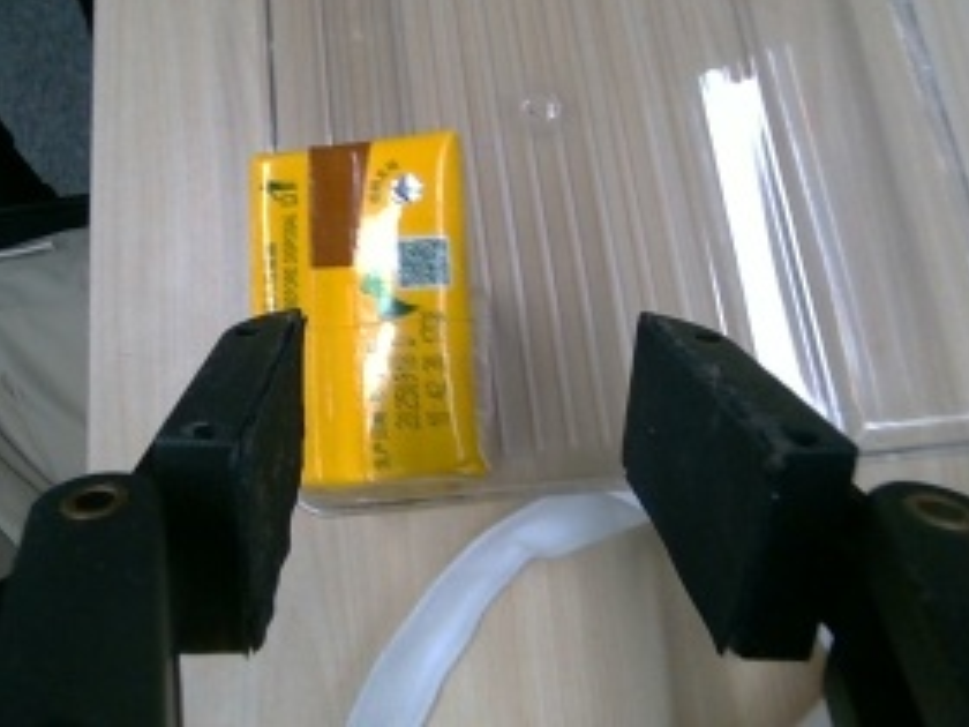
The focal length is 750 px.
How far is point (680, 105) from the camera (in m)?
0.26
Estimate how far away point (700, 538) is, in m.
0.08
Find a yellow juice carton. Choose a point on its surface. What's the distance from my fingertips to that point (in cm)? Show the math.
Where the fingertips would meet: pixel (452, 369), depth ≈ 11.2 cm
Yellow juice carton: pixel (354, 202), depth ≈ 13.8 cm
Forward = object depth - fingertip depth = 13.8 - 11.2 = 2.6 cm
Right of the fingertips ≈ -1.6 cm
Down from the fingertips ≈ -2.9 cm
Distance = √(forward² + right² + down²) = √(2.6² + (-1.6)² + (-2.9)²) = 4.2 cm
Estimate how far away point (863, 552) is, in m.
0.07
